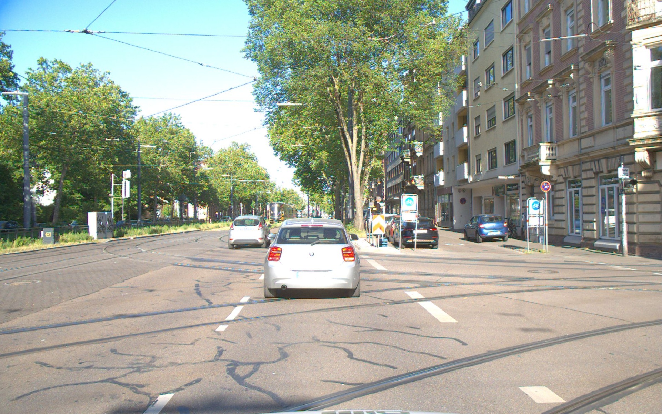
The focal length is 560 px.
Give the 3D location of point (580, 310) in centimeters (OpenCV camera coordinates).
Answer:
(378, 157, 863)

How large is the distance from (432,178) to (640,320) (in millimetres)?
51689

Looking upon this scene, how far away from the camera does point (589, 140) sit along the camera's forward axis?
2379cm

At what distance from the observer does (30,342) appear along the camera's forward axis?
6701 mm

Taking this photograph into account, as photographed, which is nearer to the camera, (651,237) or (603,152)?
(651,237)

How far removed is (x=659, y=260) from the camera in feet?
59.6

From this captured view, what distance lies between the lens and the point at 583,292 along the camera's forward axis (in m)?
10.7

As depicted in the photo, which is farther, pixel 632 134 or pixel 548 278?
pixel 632 134

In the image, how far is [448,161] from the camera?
52683 millimetres

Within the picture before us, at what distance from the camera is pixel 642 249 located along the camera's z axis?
20.1 m

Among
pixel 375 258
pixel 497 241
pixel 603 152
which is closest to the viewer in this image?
pixel 375 258

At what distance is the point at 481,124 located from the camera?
41.2 metres

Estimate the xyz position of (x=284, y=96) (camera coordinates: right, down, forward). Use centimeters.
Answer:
(-340, -673, 3665)

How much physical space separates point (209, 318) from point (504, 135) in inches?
1218

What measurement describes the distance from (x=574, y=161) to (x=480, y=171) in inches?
651

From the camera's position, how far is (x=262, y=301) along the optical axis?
32.4 ft

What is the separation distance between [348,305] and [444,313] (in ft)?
5.38

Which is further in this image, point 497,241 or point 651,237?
point 497,241

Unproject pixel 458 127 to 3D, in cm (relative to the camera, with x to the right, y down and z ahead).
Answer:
(1059, -628, 4811)

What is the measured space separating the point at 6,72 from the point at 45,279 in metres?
26.9

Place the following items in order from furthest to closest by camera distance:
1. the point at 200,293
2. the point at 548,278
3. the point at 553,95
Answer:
the point at 553,95
the point at 548,278
the point at 200,293

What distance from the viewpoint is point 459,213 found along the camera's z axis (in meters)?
50.8

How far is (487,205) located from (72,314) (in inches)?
1401
